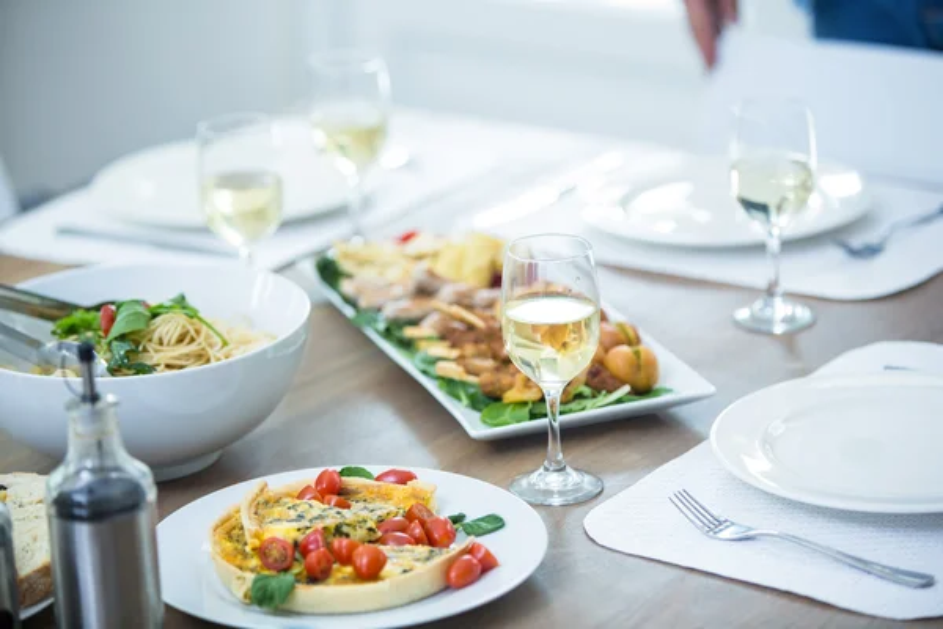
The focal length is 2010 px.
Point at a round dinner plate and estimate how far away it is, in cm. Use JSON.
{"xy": [712, 206], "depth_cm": 204.0}
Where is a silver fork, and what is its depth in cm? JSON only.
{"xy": [741, 533], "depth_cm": 133.9}
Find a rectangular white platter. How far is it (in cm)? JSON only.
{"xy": [481, 431], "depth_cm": 148.7}
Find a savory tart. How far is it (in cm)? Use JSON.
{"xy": [343, 544], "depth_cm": 125.7}
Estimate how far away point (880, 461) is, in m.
1.413
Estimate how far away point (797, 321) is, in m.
1.741
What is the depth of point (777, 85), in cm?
242.9
